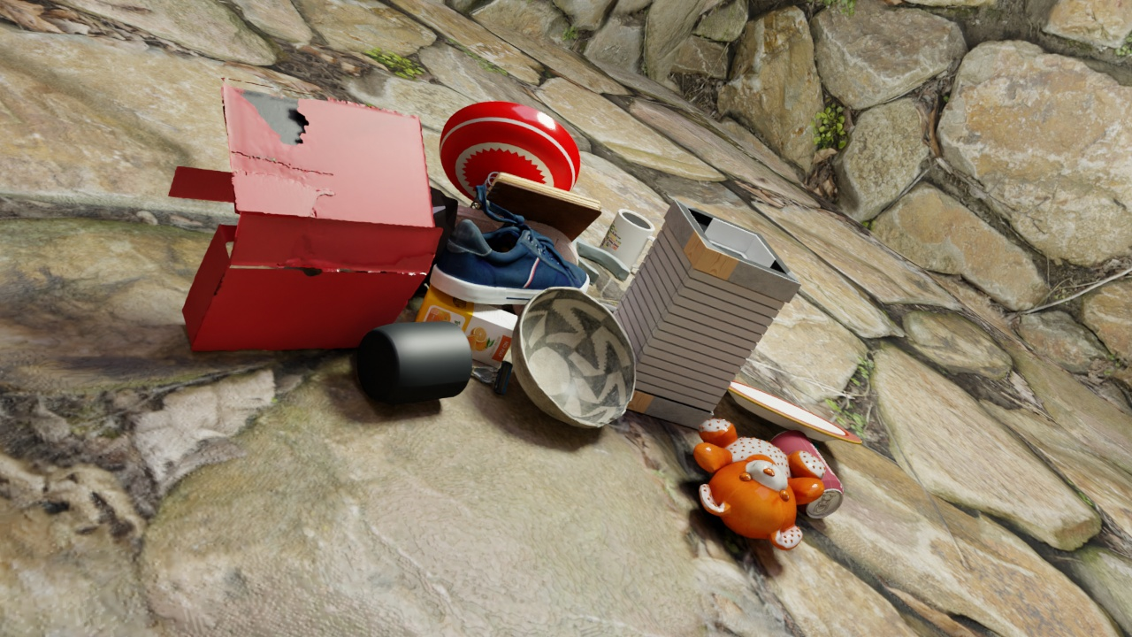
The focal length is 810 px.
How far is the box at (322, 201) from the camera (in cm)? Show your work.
Edge pixels: (168, 195), (431, 195)
Real span across the view ≈ 25.7 cm
Span in the image = 431 - 168 = 263 px
Depth = focal length · real span / span in the image = 810 · 25.7 / 263 = 79.2 cm
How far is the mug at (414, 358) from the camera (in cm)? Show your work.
Edge pixels: (356, 362), (472, 362)
Real span across the view ≈ 12.6 cm
Span in the image = 472 - 356 = 116 px
Depth = focal length · real span / span in the image = 810 · 12.6 / 116 = 88.0 cm
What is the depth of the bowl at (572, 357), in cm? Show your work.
Edge pixels: (572, 288), (573, 426)
Real span across the view ≈ 16.8 cm
Span in the image = √((573 - 572)² + (426 - 288)²) = 138 px
Depth = focal length · real span / span in the image = 810 · 16.8 / 138 = 98.6 cm
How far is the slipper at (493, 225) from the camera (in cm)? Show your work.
Edge pixels: (457, 213), (577, 252)
Real span across the view ≈ 18.6 cm
Span in the image = √((577 - 457)² + (252 - 213)²) = 126 px
Depth = focal length · real span / span in the image = 810 · 18.6 / 126 = 119.6 cm
